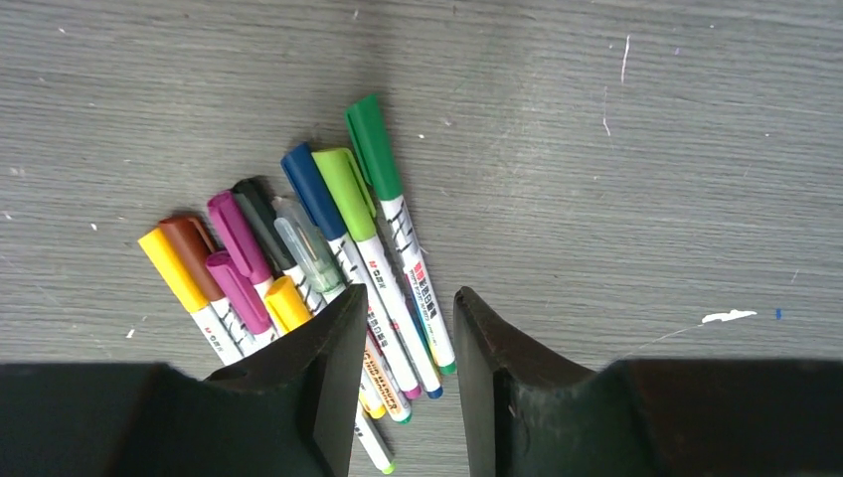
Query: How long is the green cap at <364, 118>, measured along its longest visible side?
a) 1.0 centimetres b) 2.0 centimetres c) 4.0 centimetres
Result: c) 4.0 centimetres
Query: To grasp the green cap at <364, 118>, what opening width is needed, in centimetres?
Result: 1.4 centimetres.
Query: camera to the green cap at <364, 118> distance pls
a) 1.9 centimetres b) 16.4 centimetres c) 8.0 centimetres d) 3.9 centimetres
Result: b) 16.4 centimetres
